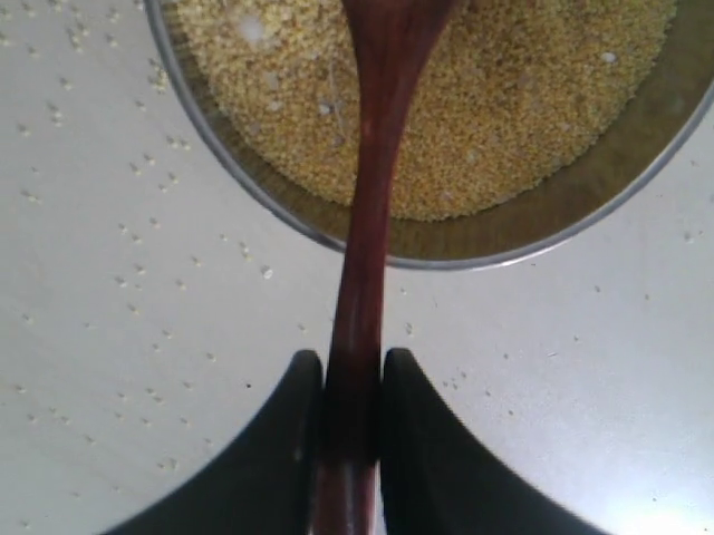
**Question:** Where along the depth axis is pixel (70,266), counting from the camera? I need it in millimetres. No need to be exact. Don't use digits.
**Answer:** One hundred eighty millimetres.

**Question:** distance pixel (193,347) and the wooden spoon @ (368,201)
I need it in millimetres. No need to be exact. Don't use digits.
**Answer:** One hundred eighteen millimetres.

**Question:** Guess how far pixel (375,109) is from the lens. I need it in millimetres. No need to be exact. Don't use digits.
**Answer:** One hundred fourteen millimetres.

**Question:** Find the steel bowl and give the pixel.
**Answer:** (502,251)

